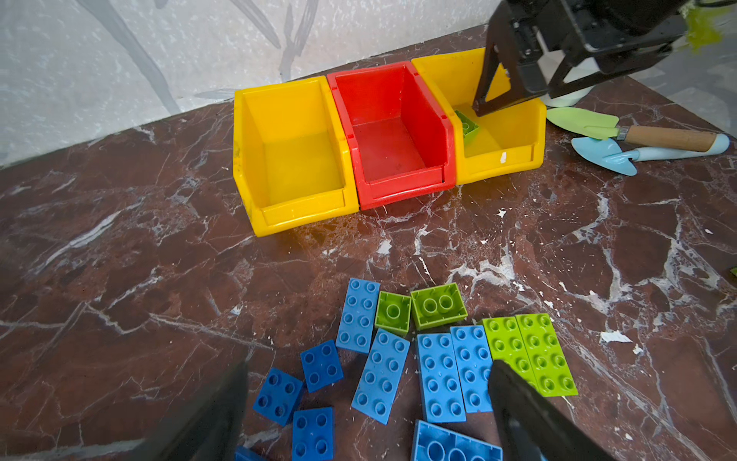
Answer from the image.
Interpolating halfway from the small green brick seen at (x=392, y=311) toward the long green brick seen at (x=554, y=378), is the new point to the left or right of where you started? right
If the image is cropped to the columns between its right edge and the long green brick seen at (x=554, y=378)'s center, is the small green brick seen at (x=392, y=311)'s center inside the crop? no
